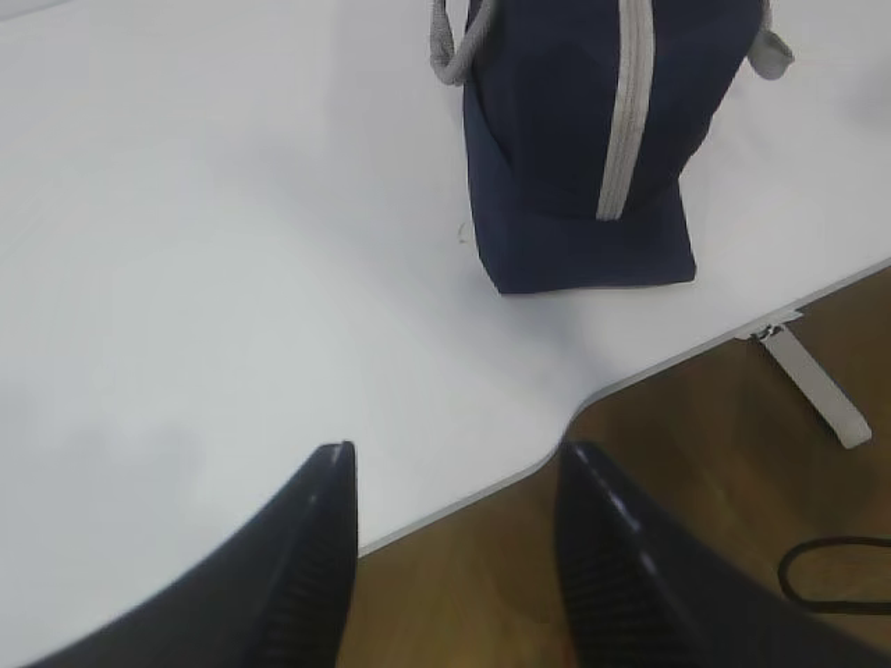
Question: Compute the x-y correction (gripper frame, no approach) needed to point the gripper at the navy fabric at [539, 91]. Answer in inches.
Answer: It's 1.7 inches to the right and 2.0 inches up in the gripper's frame.

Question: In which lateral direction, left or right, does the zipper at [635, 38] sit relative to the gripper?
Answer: Right, as far as I can tell.

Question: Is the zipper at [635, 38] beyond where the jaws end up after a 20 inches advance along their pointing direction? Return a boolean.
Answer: false

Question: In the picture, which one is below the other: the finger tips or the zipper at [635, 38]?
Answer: The finger tips appear below the zipper at [635, 38] in the picture.

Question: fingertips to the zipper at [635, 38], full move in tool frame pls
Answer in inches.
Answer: In the end effector's own frame, reaching the zipper at [635, 38] takes a move of 3.4 inches to the right, 3.0 inches up and 10.1 inches forward.

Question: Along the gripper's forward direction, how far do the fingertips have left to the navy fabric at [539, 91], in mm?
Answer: Looks like 268 millimeters.

